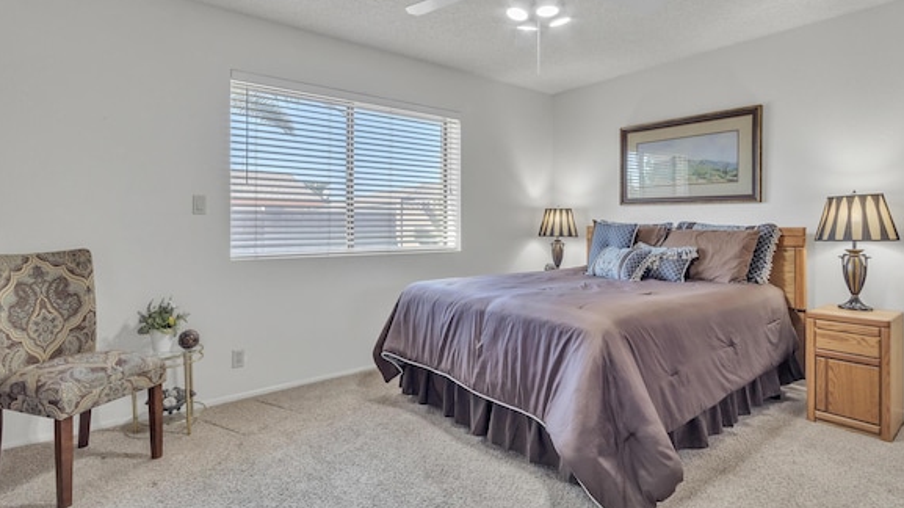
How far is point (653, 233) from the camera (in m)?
3.834
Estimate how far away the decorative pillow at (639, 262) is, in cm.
337.7
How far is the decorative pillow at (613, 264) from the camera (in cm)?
351.4
